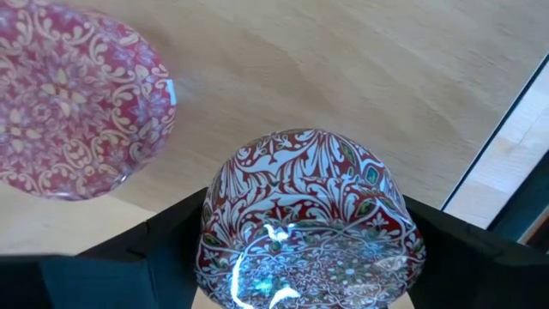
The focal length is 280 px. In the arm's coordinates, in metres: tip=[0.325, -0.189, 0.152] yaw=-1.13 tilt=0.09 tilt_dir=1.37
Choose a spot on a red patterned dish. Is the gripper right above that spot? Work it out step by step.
Red patterned dish: pixel (311, 243)
Spot straight below the gripper: (300, 199)
Offset right in the image: about 0.002 m
Offset up in the image: about 0.007 m (measured parallel to the ground, though from here the point appears below the landing spot)
Image right, in the arm's axes = (cos(yaw), sin(yaw)) = (cos(-1.13), sin(-1.13)) = (0.427, -0.904)
Image up, in the arm's axes = (-sin(yaw), cos(yaw)) = (0.904, 0.427)
Move = offset right * image right + offset up * image up = 0.002 * (0.427, -0.904) + 0.007 * (0.904, 0.427) = (0.007, 0.001) m
Goal = tip + move = (0.325, -0.189) + (0.007, 0.001) = (0.332, -0.188) m
Distance to move = sqrt(0.007^2 + 0.001^2) = 0.007 m
Lined up (within 0.02 m)? 0.007 < 0.02, so yes
